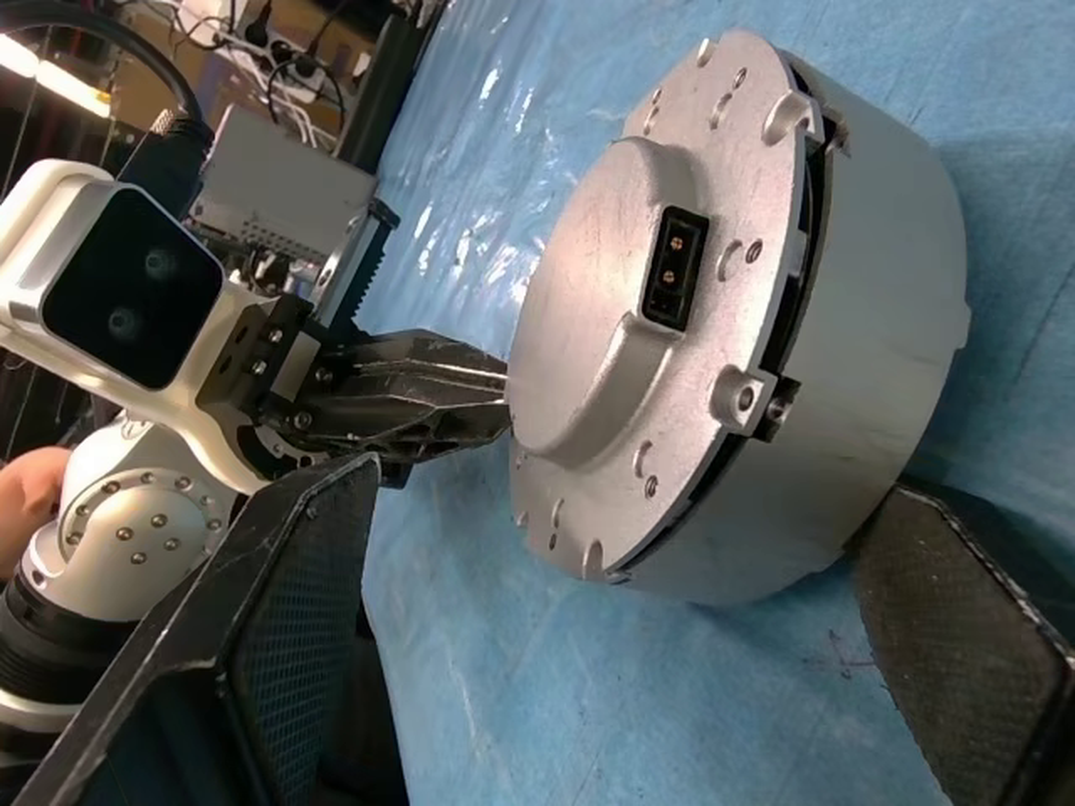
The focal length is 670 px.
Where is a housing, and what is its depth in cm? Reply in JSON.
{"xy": [756, 338], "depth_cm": 7.2}
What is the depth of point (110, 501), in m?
0.225
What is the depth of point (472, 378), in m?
0.139
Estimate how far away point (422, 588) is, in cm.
24.6
